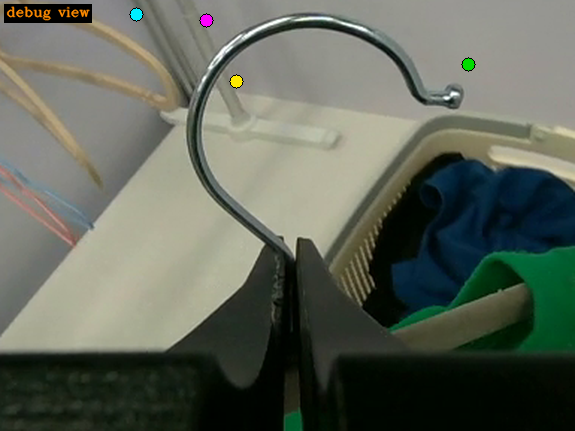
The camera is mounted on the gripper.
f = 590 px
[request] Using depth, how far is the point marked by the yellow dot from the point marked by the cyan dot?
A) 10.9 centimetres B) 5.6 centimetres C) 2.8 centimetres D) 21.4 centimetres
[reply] D
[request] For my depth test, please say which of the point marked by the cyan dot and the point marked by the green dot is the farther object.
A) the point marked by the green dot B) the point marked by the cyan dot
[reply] B
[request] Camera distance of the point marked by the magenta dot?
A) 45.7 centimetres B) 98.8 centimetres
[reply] B
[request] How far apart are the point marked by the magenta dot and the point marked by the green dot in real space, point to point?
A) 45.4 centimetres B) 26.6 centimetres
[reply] A
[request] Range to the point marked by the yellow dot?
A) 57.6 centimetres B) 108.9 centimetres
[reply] B
